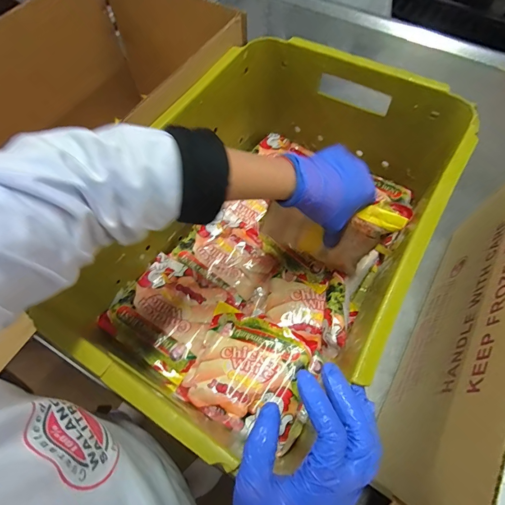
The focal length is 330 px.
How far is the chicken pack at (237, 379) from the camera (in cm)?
45.8
